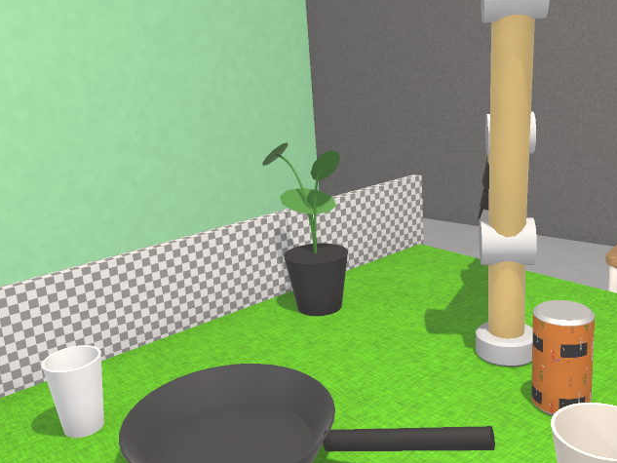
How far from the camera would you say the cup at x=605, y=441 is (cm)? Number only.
63.5
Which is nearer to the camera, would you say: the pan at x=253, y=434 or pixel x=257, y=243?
pan at x=253, y=434
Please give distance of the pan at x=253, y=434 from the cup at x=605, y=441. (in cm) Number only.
37.6
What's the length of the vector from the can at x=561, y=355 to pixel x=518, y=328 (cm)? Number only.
14.6
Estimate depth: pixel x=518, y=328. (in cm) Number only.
88.0
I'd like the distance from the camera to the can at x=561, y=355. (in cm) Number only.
73.5
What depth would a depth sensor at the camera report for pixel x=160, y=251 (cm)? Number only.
101.2
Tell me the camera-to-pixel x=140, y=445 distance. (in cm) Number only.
73.3
